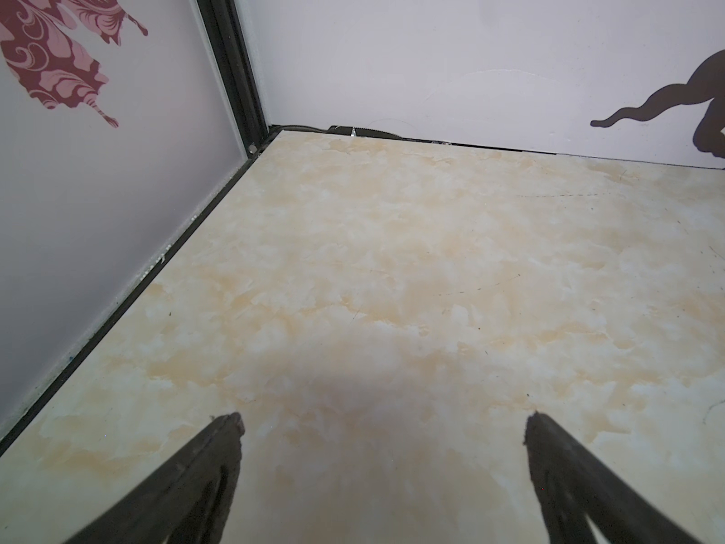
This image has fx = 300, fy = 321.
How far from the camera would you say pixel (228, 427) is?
3.7 inches.
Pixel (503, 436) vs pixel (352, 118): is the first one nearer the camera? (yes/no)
Yes.
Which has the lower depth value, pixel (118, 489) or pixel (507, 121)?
Pixel (118, 489).
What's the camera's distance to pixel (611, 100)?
13.5 inches.
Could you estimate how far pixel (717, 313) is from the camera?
8.4 inches.
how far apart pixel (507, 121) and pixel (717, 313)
11.2 inches.
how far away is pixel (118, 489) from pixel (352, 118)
16.6 inches.
